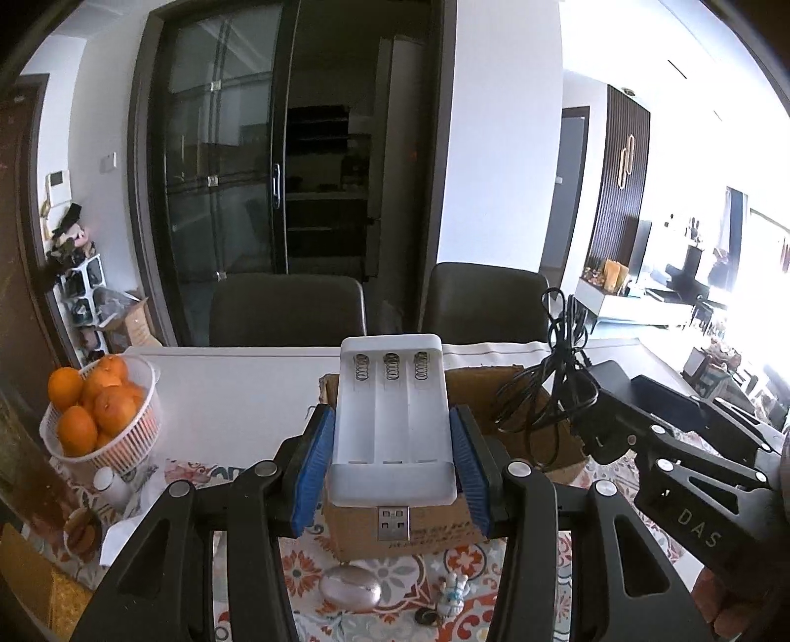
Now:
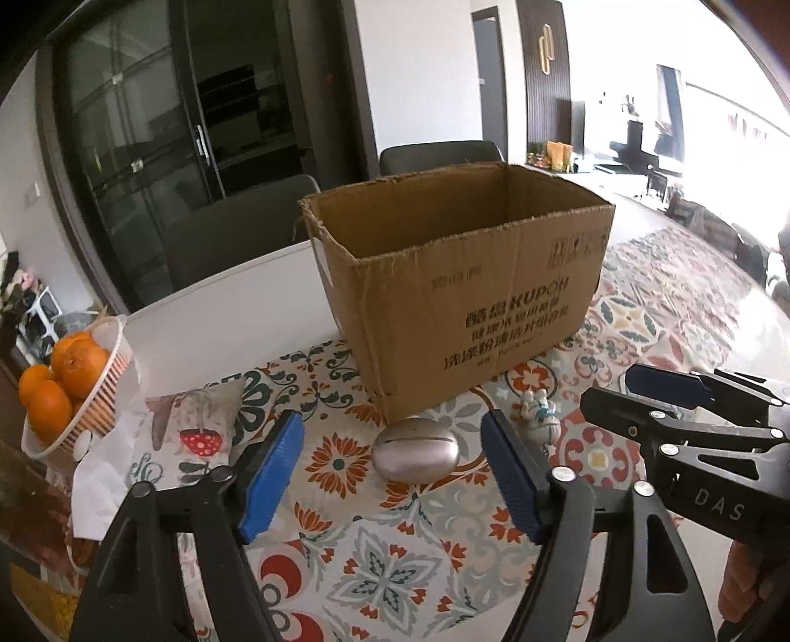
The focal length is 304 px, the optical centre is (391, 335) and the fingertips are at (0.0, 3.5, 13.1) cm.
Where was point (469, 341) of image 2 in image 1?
[412, 539]
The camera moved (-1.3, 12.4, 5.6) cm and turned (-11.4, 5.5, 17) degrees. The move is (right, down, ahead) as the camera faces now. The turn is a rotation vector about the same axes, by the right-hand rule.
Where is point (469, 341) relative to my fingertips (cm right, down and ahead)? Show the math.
Same point in image 1: (412, 539)
Lens distortion: too large to triangulate
Depth by eye ≈ 21.0 cm
Right of the camera = (x - centre x) · depth / focal length = (469 - 391) · 21.0 / 304 = 5.4 cm
Down from the camera = (y - centre y) · depth / focal length = (341 - 335) · 21.0 / 304 = 0.4 cm
Offset = (right, down, depth) - fingertips = (5.4, 0.4, 21.0) - (0.0, 3.5, 13.1) = (5.4, -3.1, 7.9) cm
Is that point where the fingertips would close? no
